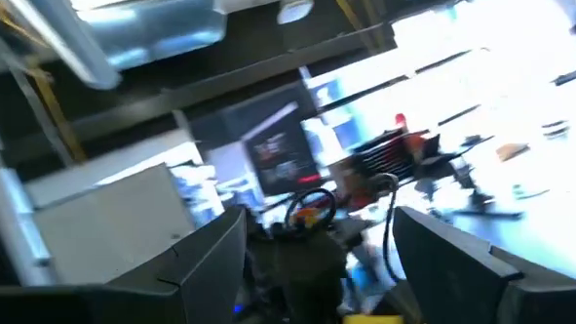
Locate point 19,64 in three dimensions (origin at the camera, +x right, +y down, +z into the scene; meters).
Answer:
(-2.374, -0.859, 2.834)

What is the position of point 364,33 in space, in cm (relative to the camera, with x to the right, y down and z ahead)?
(97.3, -163.7, 401.0)

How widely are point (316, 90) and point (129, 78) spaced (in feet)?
6.730

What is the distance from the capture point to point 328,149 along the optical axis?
3.702m

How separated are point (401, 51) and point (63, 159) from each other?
4.016 m

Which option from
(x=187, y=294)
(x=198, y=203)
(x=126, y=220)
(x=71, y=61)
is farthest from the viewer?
(x=198, y=203)

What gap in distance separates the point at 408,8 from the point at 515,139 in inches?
82.30

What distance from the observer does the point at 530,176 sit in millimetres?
3482

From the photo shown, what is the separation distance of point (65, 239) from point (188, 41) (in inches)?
83.46

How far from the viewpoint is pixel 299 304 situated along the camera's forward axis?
0.311m

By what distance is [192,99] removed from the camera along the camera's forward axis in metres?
3.458

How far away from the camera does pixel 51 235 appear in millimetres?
2770

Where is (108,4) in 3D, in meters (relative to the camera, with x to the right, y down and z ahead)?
(-1.325, -1.164, 2.353)

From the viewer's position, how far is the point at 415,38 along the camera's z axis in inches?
160.09

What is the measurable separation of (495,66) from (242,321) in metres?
4.036

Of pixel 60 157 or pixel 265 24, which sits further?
pixel 265 24

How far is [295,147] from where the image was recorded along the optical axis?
116.7 cm

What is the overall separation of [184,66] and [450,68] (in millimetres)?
3311

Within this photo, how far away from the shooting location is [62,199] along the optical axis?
2920 mm

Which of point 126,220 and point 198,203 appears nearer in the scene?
point 126,220

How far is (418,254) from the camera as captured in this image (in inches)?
3.44

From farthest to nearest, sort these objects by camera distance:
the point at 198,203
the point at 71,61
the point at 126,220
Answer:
the point at 198,203
the point at 126,220
the point at 71,61

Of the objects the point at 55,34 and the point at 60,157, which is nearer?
the point at 55,34
